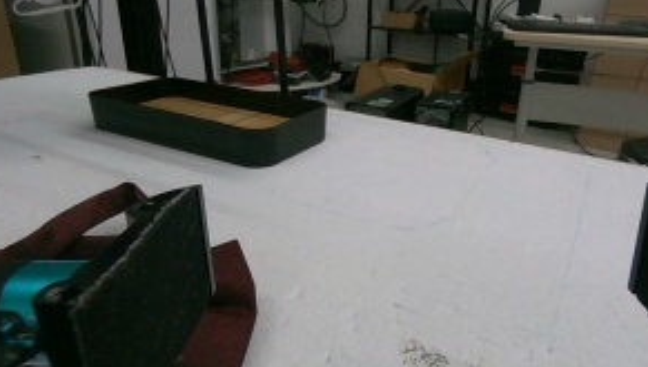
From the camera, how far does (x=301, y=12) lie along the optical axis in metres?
3.520

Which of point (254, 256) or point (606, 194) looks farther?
point (606, 194)

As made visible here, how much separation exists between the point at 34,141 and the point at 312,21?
336.6cm

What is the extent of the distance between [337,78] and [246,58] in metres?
0.644

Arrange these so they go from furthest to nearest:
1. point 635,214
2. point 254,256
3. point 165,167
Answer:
point 165,167 > point 635,214 > point 254,256

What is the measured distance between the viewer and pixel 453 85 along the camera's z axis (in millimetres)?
2734

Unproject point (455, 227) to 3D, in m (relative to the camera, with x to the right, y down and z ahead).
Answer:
(0.077, 0.026, 0.278)

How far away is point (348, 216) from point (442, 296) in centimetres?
8.9

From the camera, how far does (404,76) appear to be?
2.598 m

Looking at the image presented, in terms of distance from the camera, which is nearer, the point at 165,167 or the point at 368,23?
the point at 165,167

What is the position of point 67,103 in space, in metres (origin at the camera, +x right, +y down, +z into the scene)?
(-0.265, -0.083, 0.530)

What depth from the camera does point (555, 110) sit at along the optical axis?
173.5cm

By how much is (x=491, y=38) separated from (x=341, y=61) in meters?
1.166

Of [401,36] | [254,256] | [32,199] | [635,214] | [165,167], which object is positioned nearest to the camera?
[254,256]

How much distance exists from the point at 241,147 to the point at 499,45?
2.626m

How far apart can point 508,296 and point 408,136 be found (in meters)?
0.240

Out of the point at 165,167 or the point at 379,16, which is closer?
the point at 165,167

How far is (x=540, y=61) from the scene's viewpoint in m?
2.440

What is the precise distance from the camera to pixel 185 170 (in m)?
0.359

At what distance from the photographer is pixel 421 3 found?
10.495 feet

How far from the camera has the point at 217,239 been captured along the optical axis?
26.8 centimetres

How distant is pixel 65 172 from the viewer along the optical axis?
355 mm

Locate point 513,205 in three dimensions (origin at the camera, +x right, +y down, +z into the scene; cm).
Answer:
(12.3, 1.4, 30.4)
